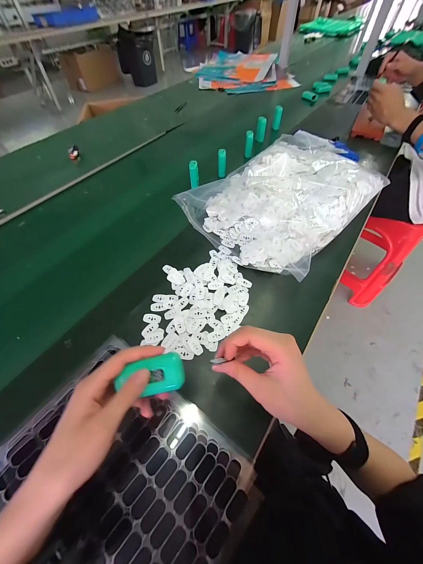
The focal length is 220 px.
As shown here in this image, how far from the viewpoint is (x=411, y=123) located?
660 millimetres

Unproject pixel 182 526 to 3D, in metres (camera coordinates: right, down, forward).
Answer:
(-0.033, 0.272, 0.239)

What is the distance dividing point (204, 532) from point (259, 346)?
0.221 m

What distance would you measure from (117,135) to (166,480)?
3.444 ft

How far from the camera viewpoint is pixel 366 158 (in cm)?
77.4

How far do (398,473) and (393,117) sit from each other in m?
0.932

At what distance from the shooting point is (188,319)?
38.3 centimetres

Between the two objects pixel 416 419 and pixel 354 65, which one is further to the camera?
pixel 354 65

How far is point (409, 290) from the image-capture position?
1.147 metres

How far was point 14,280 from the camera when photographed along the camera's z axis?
455 millimetres

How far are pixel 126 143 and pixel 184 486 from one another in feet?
3.373

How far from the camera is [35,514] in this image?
15.6cm

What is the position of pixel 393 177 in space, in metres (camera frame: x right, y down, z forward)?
(0.677, -0.390, 0.801)

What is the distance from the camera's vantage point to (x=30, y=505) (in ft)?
0.521

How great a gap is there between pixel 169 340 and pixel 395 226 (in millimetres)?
1045

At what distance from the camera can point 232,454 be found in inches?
10.95

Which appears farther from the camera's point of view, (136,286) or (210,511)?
(136,286)

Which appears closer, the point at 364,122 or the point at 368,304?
the point at 364,122

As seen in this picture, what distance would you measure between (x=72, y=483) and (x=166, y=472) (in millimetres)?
140

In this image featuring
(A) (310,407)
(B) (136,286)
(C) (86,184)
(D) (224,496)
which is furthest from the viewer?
(C) (86,184)

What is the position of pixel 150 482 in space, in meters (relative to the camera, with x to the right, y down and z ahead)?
(-0.073, 0.241, 0.260)

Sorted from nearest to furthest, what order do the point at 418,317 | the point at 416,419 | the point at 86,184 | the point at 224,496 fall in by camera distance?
the point at 224,496, the point at 86,184, the point at 416,419, the point at 418,317

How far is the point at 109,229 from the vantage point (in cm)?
56.4
